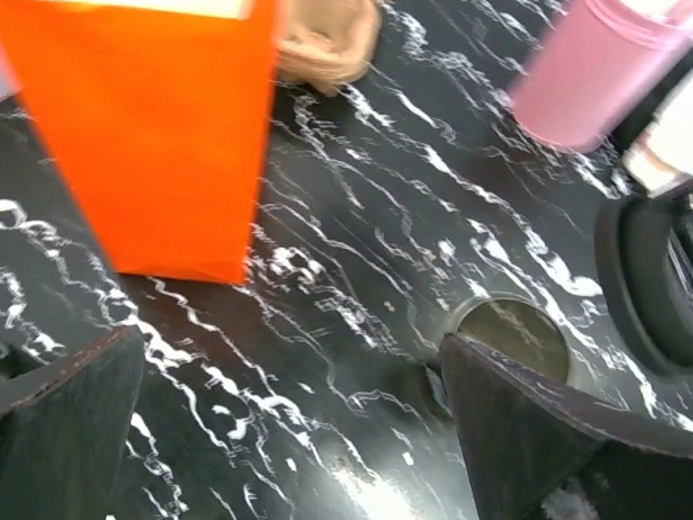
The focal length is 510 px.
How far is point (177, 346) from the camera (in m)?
0.42
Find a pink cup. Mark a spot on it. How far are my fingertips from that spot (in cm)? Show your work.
Where the fingertips would meet: pixel (295, 344), depth ≈ 14.9 cm
Pink cup: pixel (604, 56), depth ≈ 43.7 cm
Ahead = object depth − fingertip depth = 43.7 − 14.9 = 28.8 cm
Right of the fingertips ≈ 26.4 cm
Down from the fingertips ≈ -21.1 cm
Straight-line distance = √(ahead² + right² + down²) = √(28.8² + 26.4² + (-21.1)²) = 44.4 cm
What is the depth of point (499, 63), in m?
0.58
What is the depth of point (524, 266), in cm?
47.4
